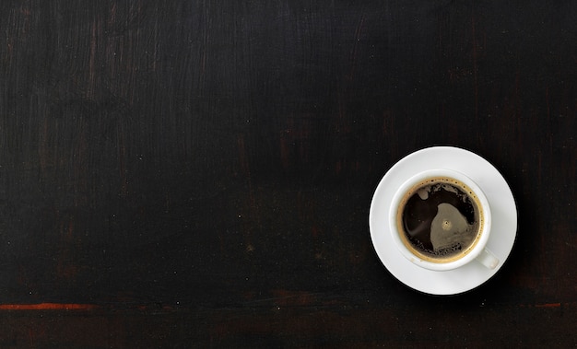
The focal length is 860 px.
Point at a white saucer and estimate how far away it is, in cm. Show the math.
Pixel: (498, 215)
Edges: (404, 283), (483, 159)
Span in the image = √((483 − 404)² + (283 − 159)²) = 147 px
Physical span ≈ 14.6 cm
Distance = focal length × physical span / span in the image = 860 × 14.6 / 147 = 85.4 cm
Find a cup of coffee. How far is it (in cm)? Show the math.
Pixel: (441, 221)
Edges: (399, 187), (497, 264)
Span in the image = √((497 − 399)² + (264 − 187)²) = 125 px
Physical span ≈ 12.5 cm
Distance = focal length × physical span / span in the image = 860 × 12.5 / 125 = 86.0 cm
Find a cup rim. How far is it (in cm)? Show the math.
Pixel: (396, 229)
Edges: (398, 188), (482, 250)
Span in the image = √((482 − 398)² + (250 − 188)²) = 104 px
Physical span ≈ 10.2 cm
Distance = focal length × physical span / span in the image = 860 × 10.2 / 104 = 84.3 cm
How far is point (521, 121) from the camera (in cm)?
87.8
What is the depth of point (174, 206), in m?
0.903
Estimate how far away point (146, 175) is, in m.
0.905
